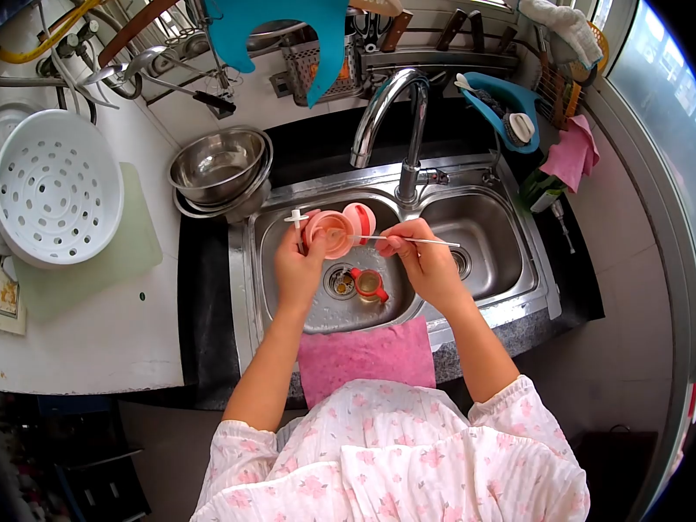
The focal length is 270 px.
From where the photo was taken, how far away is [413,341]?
520 mm

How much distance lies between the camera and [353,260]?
2.584 feet

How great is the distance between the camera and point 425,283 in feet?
0.95

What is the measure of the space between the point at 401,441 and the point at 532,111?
0.69 metres

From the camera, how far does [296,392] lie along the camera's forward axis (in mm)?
506

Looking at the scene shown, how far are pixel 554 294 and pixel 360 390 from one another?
54.2 cm

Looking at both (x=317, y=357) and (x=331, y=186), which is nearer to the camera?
(x=317, y=357)

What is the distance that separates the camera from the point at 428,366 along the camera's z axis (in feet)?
1.66

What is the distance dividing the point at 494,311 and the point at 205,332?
67.0 centimetres

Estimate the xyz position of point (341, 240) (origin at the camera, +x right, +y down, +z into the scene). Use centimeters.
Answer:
(-0.9, -3.0, 38.5)

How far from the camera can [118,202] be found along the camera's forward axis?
10.40 inches

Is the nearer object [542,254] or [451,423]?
[451,423]

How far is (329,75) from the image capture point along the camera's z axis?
0.34 meters

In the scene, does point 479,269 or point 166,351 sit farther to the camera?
point 479,269

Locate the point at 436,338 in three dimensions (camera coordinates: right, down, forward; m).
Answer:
(0.188, 0.161, 0.524)

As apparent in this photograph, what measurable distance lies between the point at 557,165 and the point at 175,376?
916 millimetres

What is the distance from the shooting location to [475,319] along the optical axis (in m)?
0.30

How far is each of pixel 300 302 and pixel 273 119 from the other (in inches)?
20.24

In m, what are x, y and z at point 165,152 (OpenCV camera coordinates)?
(-0.451, -0.273, 0.511)

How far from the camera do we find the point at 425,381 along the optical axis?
1.623 feet

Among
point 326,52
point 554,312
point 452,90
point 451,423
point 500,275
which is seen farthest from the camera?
point 500,275

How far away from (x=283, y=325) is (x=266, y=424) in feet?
0.47

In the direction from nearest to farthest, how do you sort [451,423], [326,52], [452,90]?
[451,423]
[326,52]
[452,90]
